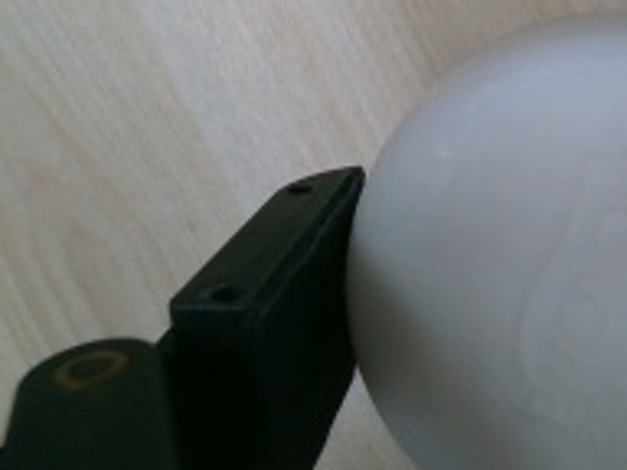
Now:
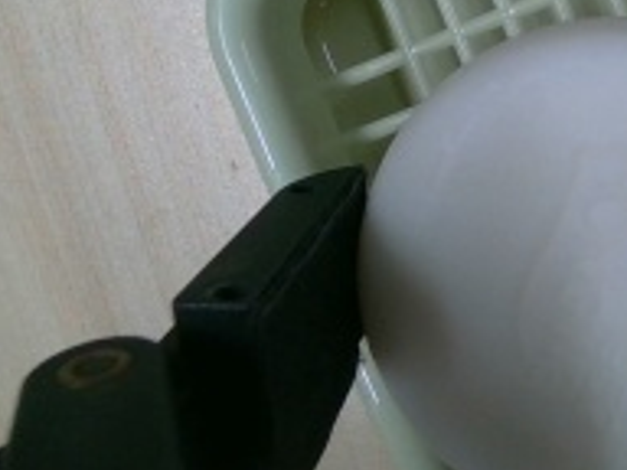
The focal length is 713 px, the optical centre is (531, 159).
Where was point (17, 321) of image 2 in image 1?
out of view
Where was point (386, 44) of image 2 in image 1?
out of view
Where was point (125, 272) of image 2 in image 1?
out of view
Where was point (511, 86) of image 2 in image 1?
moved
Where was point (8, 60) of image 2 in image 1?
out of view
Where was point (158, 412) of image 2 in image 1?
on the gripper
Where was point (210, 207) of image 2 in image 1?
out of view
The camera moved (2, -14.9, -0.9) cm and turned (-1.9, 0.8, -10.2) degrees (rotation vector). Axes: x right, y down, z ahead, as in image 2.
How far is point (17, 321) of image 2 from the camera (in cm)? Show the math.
In image 1: out of view, so can't triangulate
Depth: about 14.4 cm
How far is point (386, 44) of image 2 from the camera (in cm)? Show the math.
In image 1: out of view, so can't triangulate
Depth: about 12.6 cm
